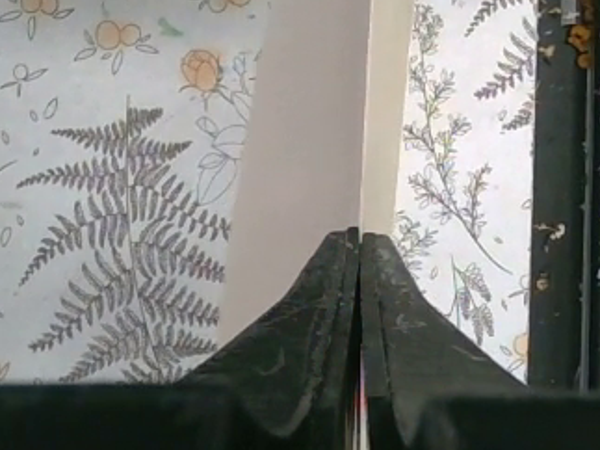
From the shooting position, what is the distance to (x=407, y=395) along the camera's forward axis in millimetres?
75

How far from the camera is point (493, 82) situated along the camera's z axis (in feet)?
1.188

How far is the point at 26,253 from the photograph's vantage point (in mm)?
367

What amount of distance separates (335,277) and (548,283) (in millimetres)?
282

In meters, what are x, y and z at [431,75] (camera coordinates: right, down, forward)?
(0.061, -0.069, 0.361)

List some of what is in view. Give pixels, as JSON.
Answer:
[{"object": "paper", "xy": [324, 67]}]

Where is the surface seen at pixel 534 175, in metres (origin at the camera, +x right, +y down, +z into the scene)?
(0.112, -0.023, 0.372)

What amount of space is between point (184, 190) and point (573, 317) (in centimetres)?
19.1

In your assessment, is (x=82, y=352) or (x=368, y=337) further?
(x=82, y=352)

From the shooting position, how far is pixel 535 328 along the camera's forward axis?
0.374m

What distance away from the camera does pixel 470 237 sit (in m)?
0.368

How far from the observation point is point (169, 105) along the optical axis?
1.190 ft

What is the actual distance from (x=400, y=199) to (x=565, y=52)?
0.111 meters

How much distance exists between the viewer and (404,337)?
0.094 m

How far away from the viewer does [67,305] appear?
36.9 cm

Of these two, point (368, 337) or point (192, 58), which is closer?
point (368, 337)

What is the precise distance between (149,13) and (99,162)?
0.231 ft

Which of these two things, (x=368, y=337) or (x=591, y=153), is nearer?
(x=368, y=337)
